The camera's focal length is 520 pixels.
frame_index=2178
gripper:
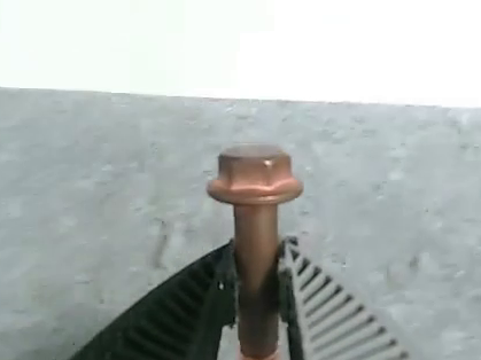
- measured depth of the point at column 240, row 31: 17.1 inches
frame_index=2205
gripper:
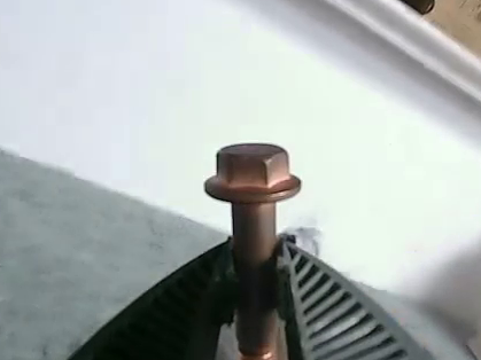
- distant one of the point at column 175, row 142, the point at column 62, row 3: the point at column 175, row 142
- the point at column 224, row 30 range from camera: 17.0 inches
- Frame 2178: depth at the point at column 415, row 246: 11.9 inches
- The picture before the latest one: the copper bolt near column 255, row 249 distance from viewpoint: 4.8 inches
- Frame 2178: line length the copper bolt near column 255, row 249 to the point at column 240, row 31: 13.5 inches
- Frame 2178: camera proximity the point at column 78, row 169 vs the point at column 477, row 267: the point at column 477, row 267
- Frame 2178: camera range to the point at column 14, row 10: 17.6 inches
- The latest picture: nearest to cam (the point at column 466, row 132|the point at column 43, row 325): the point at column 43, row 325
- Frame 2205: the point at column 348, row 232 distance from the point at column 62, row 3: 13.9 inches
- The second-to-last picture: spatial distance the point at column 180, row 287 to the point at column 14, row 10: 16.2 inches
